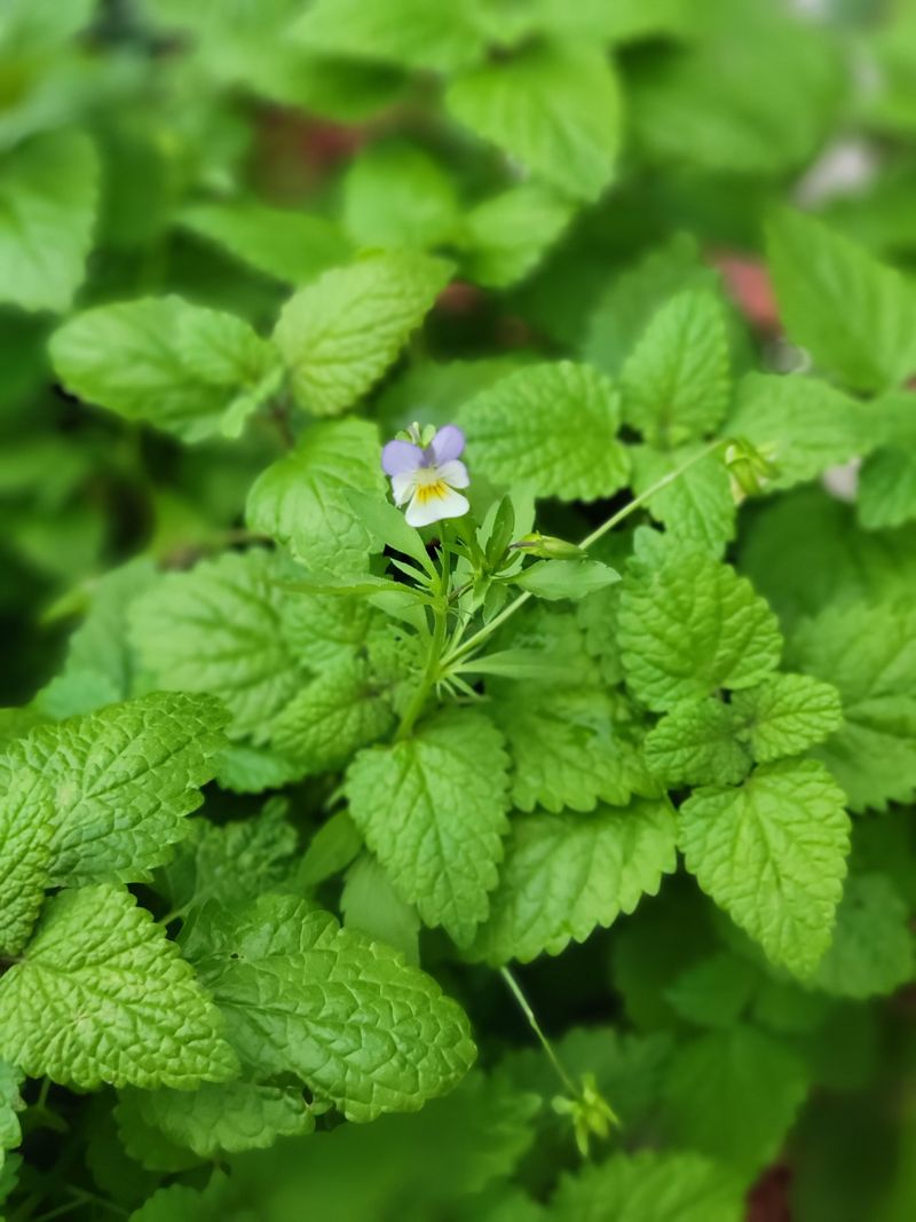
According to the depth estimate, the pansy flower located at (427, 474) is 31.8 centimetres from the camera.
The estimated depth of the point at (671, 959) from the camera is 41.4 centimetres.
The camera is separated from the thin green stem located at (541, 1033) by 35.0 centimetres.
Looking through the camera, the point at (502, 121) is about 42.9 centimetres away.
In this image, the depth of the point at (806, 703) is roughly 33.7 centimetres.
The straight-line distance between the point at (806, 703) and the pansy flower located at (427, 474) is 8.6 centimetres.
